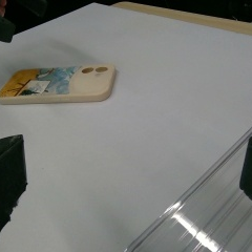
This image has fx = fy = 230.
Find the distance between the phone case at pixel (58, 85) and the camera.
311 mm
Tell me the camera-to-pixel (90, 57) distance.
375 mm
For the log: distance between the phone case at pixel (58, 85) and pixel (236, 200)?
249 mm
